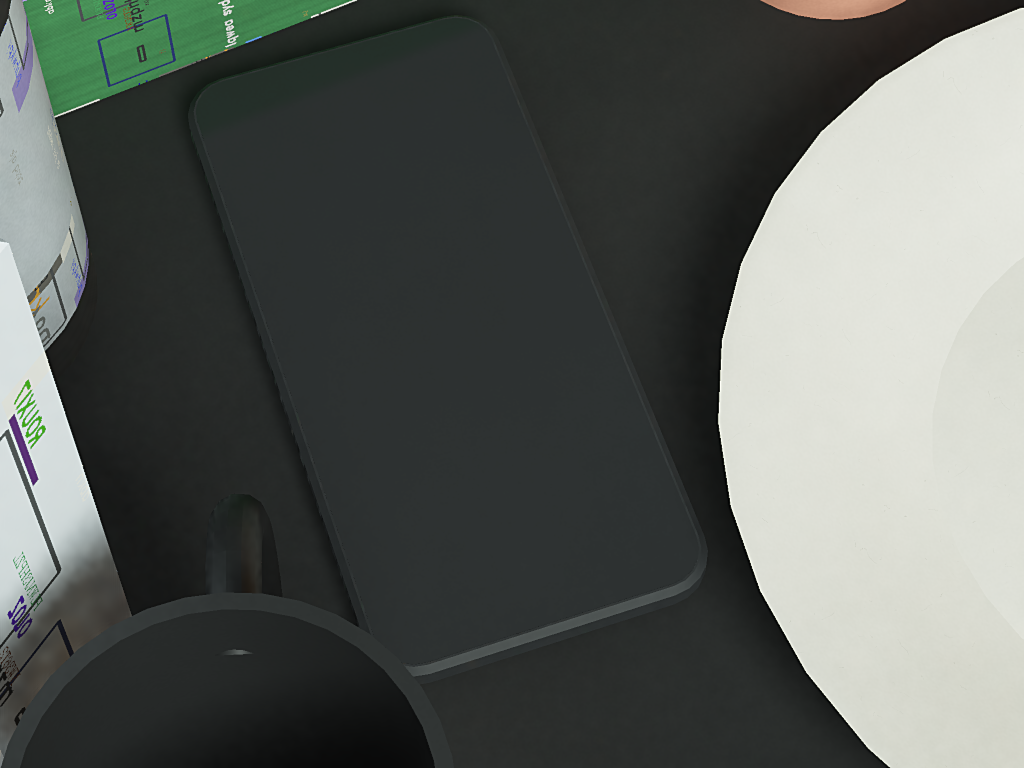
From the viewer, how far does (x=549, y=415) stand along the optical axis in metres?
0.557

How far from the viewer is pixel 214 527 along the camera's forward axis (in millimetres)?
449

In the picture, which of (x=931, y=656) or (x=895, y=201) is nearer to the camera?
(x=931, y=656)

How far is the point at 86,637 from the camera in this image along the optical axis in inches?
18.99

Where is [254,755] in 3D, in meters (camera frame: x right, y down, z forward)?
(-0.049, 0.070, 0.485)

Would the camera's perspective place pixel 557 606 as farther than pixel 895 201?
No

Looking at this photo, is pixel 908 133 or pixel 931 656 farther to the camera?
pixel 908 133

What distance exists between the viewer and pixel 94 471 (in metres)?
0.559

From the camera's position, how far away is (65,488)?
43.7 centimetres

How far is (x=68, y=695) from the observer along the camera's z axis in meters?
0.419

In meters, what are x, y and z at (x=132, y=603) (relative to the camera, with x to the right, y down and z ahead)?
(-0.080, 0.047, 0.545)

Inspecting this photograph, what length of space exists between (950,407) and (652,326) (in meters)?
0.068

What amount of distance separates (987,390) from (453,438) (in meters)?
0.118

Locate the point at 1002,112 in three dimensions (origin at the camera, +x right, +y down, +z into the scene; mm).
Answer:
(112, -62, 585)

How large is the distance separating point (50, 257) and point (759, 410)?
152 mm

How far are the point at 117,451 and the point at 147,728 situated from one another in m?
0.117

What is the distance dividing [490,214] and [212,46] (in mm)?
81

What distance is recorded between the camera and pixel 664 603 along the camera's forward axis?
0.541 meters

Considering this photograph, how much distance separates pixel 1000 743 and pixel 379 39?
0.714ft

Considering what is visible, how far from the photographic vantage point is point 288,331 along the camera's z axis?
0.566m

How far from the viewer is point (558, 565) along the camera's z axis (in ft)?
1.773
